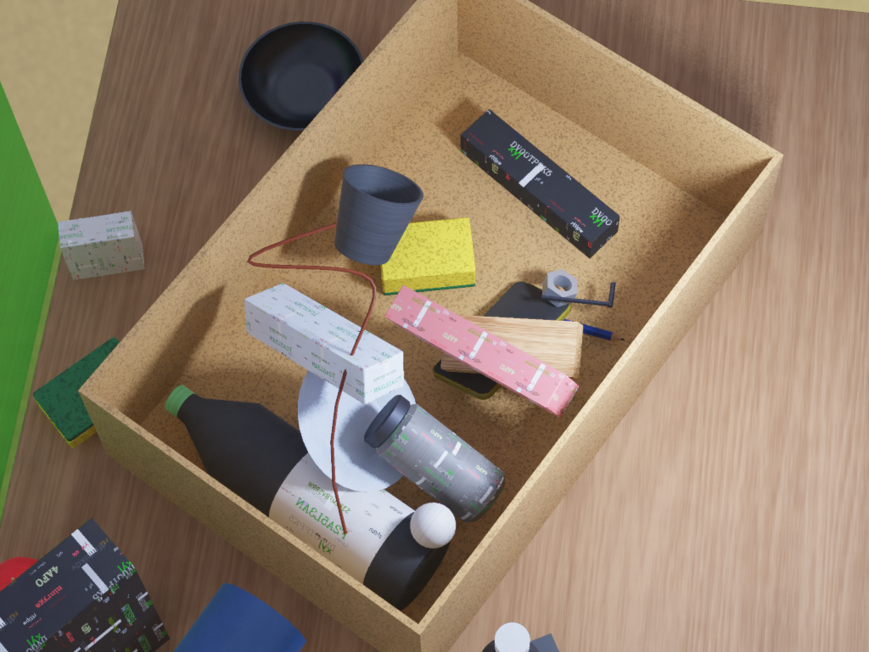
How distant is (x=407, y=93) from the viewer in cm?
221.4

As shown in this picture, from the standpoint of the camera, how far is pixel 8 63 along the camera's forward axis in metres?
3.217

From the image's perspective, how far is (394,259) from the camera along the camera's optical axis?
2123 mm

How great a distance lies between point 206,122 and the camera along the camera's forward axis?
2.244 m

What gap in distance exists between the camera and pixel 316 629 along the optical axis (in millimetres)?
2006

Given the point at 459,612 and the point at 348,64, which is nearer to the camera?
the point at 459,612

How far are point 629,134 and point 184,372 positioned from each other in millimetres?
529

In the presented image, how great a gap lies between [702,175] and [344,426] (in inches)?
18.49

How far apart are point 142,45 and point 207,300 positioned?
0.378 metres

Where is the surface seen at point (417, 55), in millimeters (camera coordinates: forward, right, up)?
(2175, -18, 286)

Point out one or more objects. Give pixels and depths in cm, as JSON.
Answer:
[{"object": "hex key", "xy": [585, 301], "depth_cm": 208.3}]

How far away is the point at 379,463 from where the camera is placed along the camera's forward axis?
78.95 inches

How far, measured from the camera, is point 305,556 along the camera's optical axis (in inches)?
73.63

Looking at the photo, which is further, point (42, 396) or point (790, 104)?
point (790, 104)

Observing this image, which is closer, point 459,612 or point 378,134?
point 459,612

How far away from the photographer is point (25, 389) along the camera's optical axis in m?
2.987

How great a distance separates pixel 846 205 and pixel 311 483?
658mm

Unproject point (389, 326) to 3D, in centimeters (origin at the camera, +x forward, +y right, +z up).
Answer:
(213.6, -4.6, 0.0)
